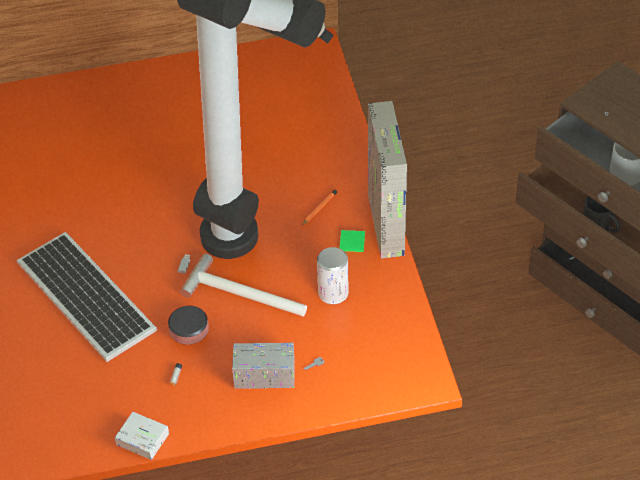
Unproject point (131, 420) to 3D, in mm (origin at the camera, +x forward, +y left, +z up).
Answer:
(3087, 383, -366)

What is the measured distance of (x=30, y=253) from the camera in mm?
3404

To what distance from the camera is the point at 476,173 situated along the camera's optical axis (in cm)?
468.5

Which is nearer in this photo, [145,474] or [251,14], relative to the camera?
[251,14]

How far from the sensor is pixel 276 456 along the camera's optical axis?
4036 millimetres

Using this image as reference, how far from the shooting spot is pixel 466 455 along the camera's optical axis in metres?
4.022

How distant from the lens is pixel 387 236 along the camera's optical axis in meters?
3.331

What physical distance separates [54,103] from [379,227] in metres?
0.931

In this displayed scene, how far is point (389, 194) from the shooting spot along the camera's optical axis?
322.8cm

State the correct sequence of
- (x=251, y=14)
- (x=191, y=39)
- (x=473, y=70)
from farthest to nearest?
(x=473, y=70) > (x=191, y=39) > (x=251, y=14)

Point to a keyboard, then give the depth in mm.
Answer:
(86, 296), 3315 mm

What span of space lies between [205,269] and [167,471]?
0.869 metres

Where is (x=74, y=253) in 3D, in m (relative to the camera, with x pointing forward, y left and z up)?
(3.396, 0.548, -0.030)

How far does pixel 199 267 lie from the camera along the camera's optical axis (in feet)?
10.985

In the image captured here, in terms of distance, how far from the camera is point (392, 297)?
331.3 centimetres

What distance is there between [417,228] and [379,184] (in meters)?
1.320

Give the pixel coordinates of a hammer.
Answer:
[235,288]

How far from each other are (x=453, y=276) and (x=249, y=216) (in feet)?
3.970

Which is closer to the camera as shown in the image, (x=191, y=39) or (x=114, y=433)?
(x=114, y=433)
